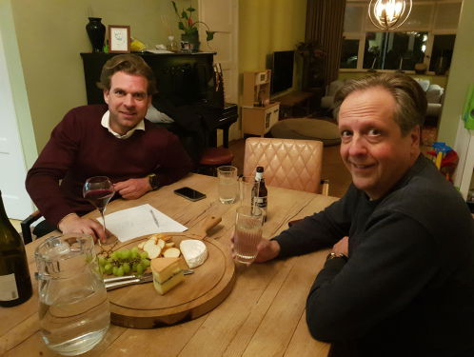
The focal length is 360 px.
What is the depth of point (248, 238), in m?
1.016
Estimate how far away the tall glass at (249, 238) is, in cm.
105.6
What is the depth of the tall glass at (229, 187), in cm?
148.2
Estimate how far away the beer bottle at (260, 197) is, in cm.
130.9
